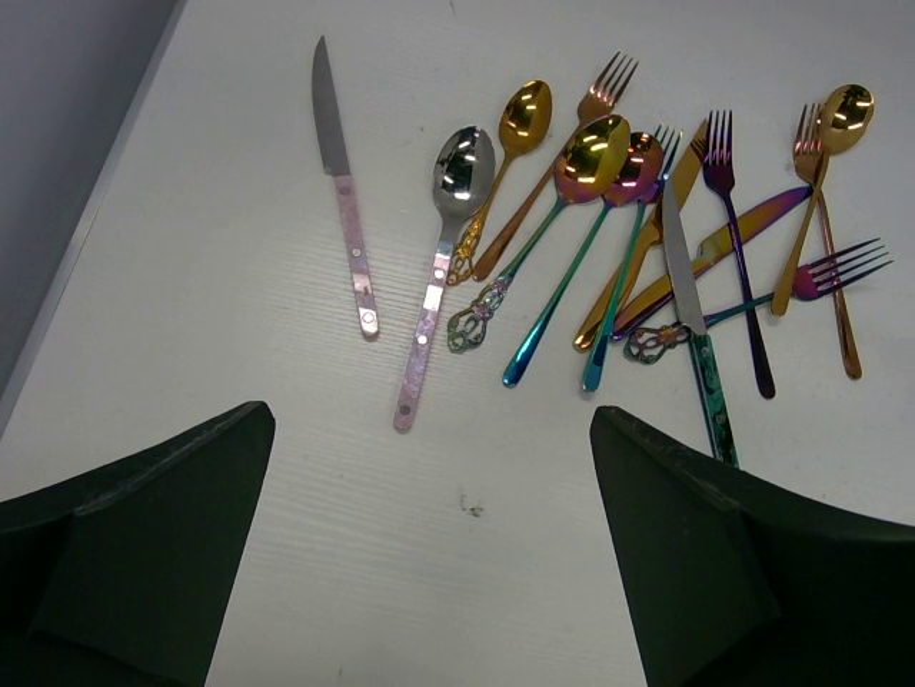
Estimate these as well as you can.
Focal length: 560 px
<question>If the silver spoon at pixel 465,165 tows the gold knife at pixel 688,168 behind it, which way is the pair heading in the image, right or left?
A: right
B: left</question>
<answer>B</answer>
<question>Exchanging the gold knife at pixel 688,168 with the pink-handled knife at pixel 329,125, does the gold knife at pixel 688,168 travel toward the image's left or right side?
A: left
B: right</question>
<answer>A</answer>
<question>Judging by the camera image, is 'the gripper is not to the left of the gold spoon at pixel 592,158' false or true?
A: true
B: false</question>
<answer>B</answer>
